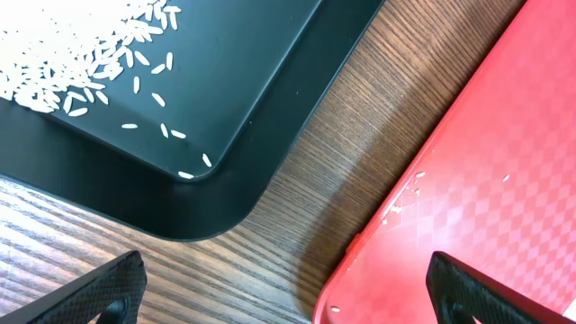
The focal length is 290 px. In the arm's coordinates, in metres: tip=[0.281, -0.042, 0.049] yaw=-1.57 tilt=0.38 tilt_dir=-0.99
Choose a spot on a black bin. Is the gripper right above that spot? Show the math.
Black bin: pixel (233, 99)
Where the gripper would land: (249, 198)
Offset right in the picture ≈ -0.007 m
Offset up in the picture ≈ 0.051 m
Picture right, in the arm's axes = (cos(yaw), sin(yaw)) = (cos(-1.57), sin(-1.57)) = (0.001, -1.000)
Picture up, in the arm's axes = (-sin(yaw), cos(yaw)) = (1.000, 0.001)
Move = offset right × picture right + offset up × picture up = -0.007 × (0.001, -1.000) + 0.051 × (1.000, 0.001) = (0.051, 0.007) m
New position = tip + move = (0.281, -0.042) + (0.051, 0.007) = (0.332, -0.035) m
Distance to move = √(0.051² + 0.007²) = 0.051 m
Lined up (within 0.02 m)? 0.051 ≥ 0.02, so no
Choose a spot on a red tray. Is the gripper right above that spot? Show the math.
Red tray: pixel (487, 198)
Where the gripper would land: (249, 198)
Offset right in the picture ≈ 0.170 m
Offset up in the picture ≈ -0.017 m
Picture right, in the arm's axes = (cos(yaw), sin(yaw)) = (cos(-1.57), sin(-1.57)) = (0.001, -1.000)
Picture up, in the arm's axes = (-sin(yaw), cos(yaw)) = (1.000, 0.001)
Move = offset right × picture right + offset up × picture up = 0.170 × (0.001, -1.000) + (-0.017) × (1.000, 0.001) = (-0.017, -0.170) m
New position = tip + move = (0.281, -0.042) + (-0.017, -0.170) = (0.264, -0.212) m
Distance to move = √((-0.017)² + (-0.170)²) = 0.171 m
Lined up (within 0.02 m)? 0.171 ≥ 0.02, so no
